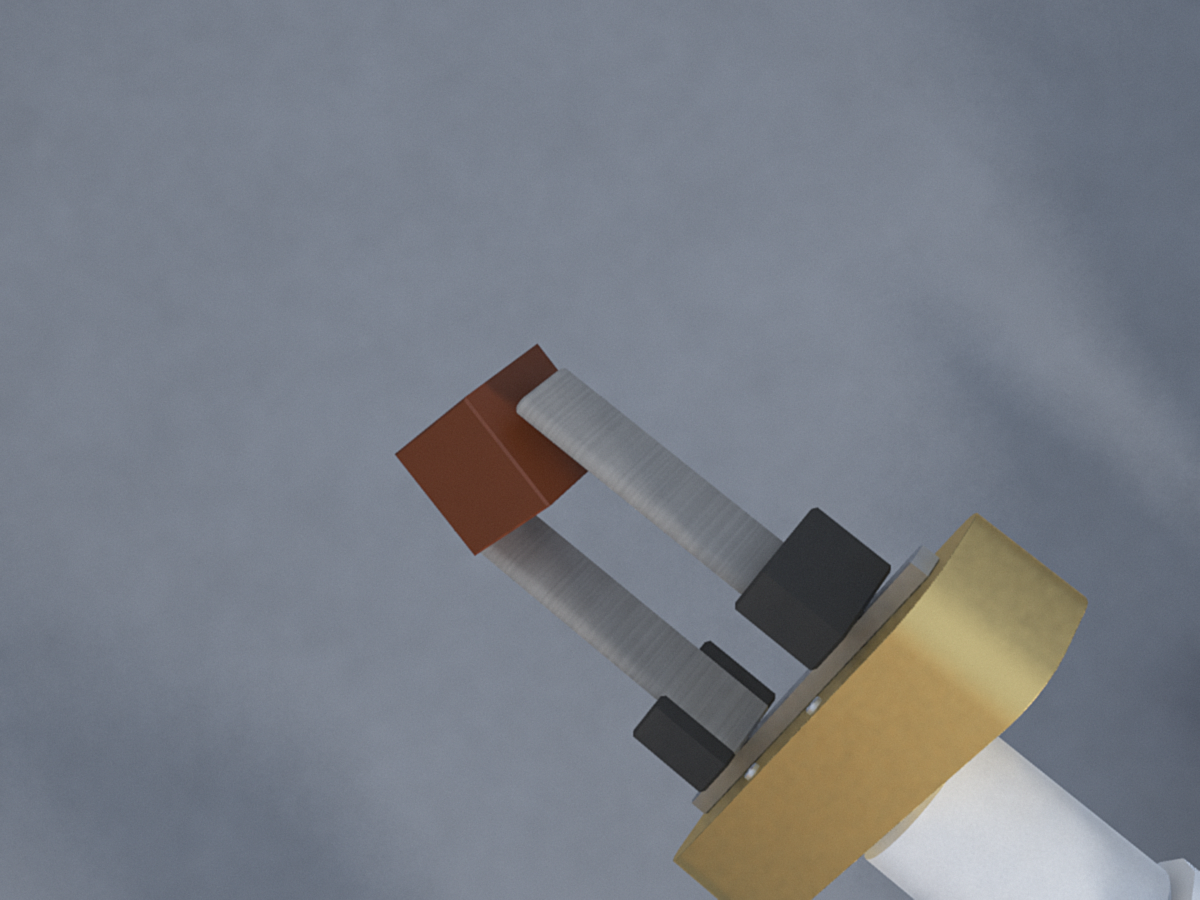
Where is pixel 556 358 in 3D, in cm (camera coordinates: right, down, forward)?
(-2.4, -5.1, 78.7)

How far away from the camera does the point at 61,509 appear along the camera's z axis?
30.29 inches

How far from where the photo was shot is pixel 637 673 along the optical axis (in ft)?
1.301

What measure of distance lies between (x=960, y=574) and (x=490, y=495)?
127 mm

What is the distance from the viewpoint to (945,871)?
355 millimetres

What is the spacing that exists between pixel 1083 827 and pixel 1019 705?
0.061m

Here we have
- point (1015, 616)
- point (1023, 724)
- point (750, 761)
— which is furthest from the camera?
point (1023, 724)

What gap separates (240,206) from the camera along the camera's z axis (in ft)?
2.628

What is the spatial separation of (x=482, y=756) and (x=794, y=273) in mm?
316

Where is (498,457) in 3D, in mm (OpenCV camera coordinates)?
(-27, 2, 375)

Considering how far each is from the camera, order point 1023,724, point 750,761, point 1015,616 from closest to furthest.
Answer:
point 1015,616
point 750,761
point 1023,724

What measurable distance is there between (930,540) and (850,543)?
41.8 cm

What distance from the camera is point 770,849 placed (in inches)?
15.03

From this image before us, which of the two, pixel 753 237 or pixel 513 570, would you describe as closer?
pixel 513 570

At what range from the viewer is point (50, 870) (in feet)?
2.413

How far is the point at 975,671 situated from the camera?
32.1 cm

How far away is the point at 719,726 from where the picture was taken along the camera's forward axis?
0.394 metres

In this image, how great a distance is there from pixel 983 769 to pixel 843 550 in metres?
0.065

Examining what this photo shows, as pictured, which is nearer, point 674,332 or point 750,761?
point 750,761

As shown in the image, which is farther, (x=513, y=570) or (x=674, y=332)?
(x=674, y=332)

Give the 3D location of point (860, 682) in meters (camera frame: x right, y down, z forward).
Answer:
(0.062, 0.056, 0.338)

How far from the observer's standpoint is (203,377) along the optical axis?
78.3 centimetres

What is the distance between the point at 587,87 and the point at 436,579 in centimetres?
29.5
